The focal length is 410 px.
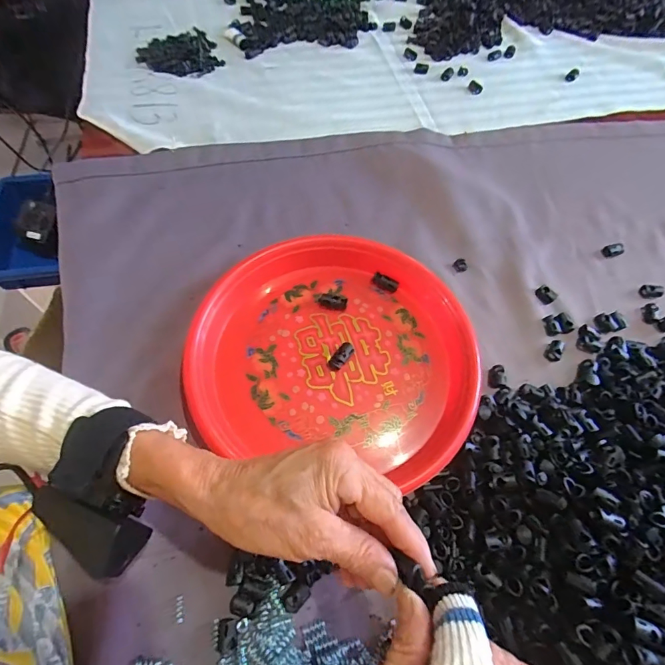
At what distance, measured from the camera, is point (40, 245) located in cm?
80.1

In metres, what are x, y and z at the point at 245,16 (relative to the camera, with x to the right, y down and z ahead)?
(-0.140, -0.504, 0.660)

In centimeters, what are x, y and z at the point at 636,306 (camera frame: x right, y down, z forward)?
(32.8, -2.8, 44.5)

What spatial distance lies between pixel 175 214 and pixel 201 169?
73 millimetres

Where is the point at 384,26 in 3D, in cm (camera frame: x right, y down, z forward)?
(8.5, -49.5, 66.9)

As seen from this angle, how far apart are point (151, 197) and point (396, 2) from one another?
0.563m

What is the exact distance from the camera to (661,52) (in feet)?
2.203

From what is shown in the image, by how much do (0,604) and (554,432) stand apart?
41.9 cm

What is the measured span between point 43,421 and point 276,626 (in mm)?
210

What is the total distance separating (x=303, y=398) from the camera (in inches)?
14.68

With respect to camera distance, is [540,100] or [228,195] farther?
[540,100]

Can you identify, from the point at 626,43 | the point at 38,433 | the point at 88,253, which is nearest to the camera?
the point at 38,433

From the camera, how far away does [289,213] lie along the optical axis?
478 mm

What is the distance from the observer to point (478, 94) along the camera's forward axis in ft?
1.978

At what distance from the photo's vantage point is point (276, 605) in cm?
29.9

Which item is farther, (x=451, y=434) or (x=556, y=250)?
(x=556, y=250)

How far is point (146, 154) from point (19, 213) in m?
0.483

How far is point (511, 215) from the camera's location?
0.494 metres

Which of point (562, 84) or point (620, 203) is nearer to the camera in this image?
point (620, 203)

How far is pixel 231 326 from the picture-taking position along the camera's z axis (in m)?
0.389

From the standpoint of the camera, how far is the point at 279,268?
0.424 metres

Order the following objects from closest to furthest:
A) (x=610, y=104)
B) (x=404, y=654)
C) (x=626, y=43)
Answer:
(x=404, y=654)
(x=610, y=104)
(x=626, y=43)

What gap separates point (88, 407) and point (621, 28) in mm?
949
